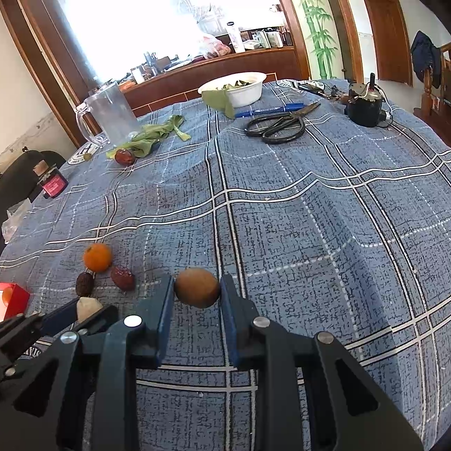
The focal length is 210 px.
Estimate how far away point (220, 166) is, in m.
0.228
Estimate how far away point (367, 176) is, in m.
0.165
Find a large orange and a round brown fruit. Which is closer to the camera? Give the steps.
Large orange: at (98, 256), depth ≈ 19.8 cm
Round brown fruit: at (196, 287), depth ≈ 11.0 cm
Depths: 11.0 < 19.8
Answer: round brown fruit
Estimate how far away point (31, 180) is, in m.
0.978
